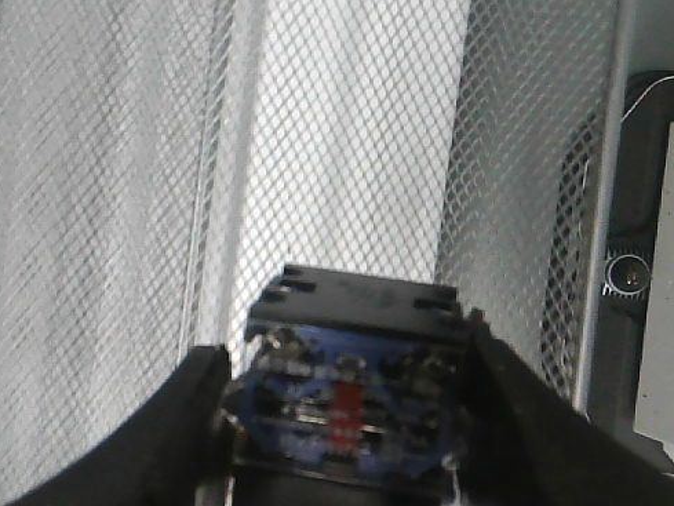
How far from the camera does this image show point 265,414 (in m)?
0.109

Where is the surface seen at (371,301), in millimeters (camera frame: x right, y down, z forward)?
(6, 9, 122)

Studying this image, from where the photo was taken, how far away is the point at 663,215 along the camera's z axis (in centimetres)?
79.6

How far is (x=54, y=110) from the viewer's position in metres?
0.292

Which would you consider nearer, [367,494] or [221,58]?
[367,494]

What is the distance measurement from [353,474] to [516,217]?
155 millimetres

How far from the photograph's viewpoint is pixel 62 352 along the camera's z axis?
0.303 metres

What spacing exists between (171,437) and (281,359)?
0.084 feet

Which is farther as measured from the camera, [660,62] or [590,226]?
[660,62]

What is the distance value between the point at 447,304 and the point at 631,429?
81.4 cm

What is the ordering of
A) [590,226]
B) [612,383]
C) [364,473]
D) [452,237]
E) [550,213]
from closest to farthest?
1. [364,473]
2. [590,226]
3. [550,213]
4. [452,237]
5. [612,383]

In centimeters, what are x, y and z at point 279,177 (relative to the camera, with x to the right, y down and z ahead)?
(-2.5, -3.3, 29.4)

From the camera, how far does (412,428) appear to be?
0.107 metres

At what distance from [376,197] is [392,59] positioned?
0.193ft

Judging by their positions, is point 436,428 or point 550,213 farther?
point 550,213

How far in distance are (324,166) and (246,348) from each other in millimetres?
188

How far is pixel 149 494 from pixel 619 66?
170 mm

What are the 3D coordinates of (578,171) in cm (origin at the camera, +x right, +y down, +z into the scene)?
(7.5, -2.5, 21.0)

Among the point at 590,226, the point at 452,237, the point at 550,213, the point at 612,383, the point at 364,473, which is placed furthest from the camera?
the point at 612,383

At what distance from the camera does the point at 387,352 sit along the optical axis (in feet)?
0.350

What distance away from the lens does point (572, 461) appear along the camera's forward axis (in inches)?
3.08

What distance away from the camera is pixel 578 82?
211 mm

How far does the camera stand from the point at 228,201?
0.973 ft
